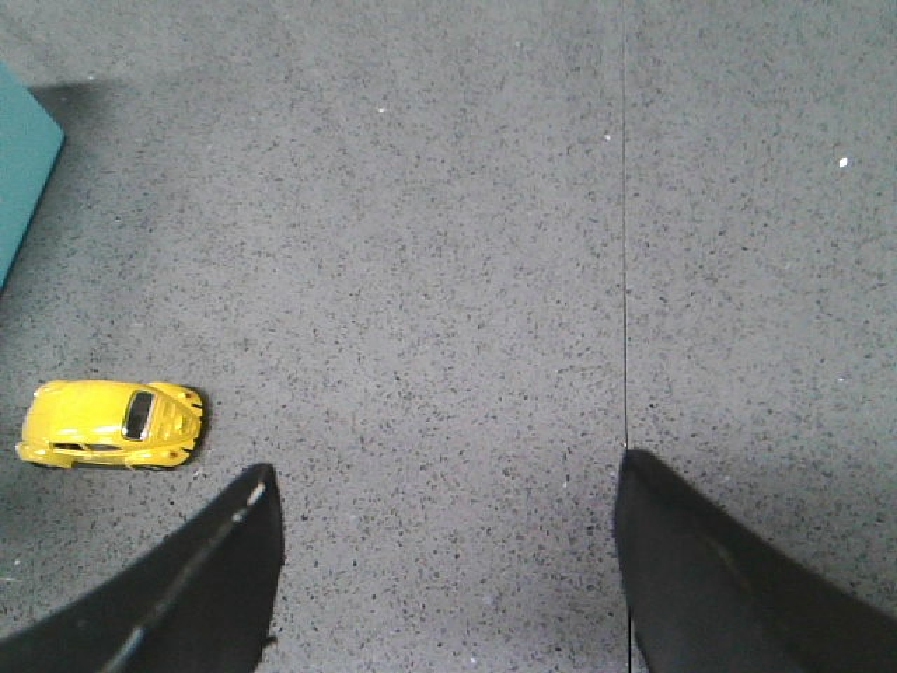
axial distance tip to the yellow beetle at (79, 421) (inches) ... 8.7
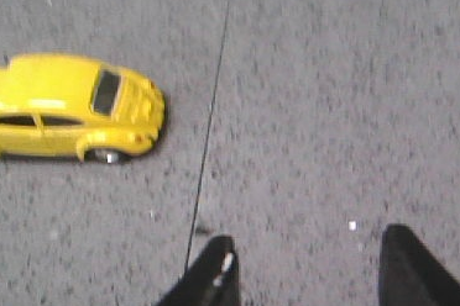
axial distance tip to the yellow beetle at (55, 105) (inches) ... 6.4
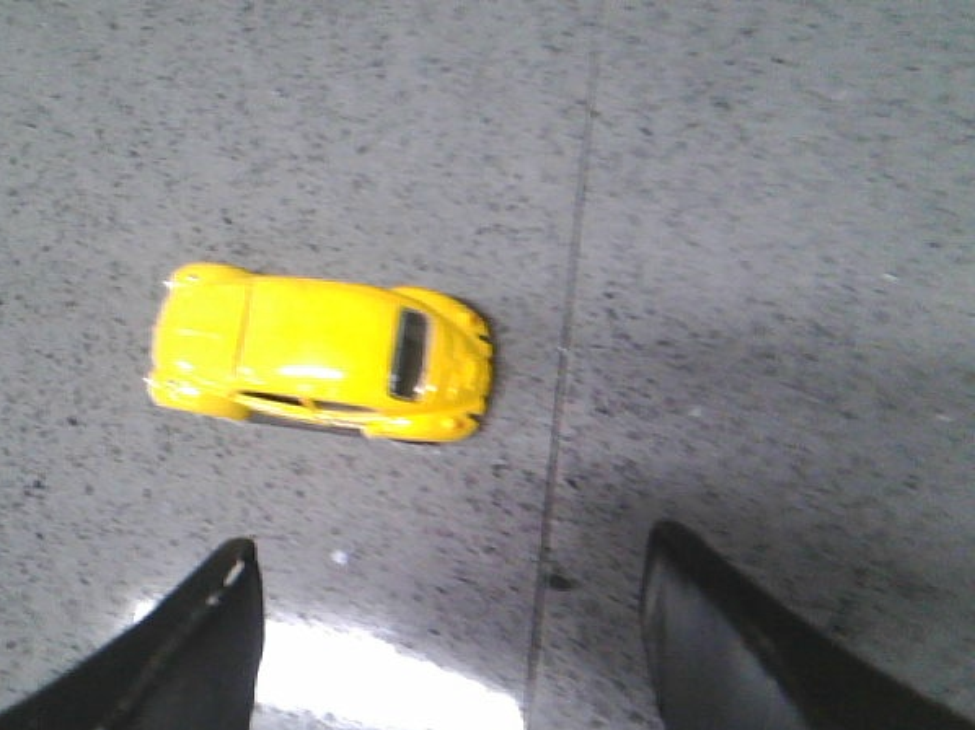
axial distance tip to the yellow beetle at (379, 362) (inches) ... 4.5
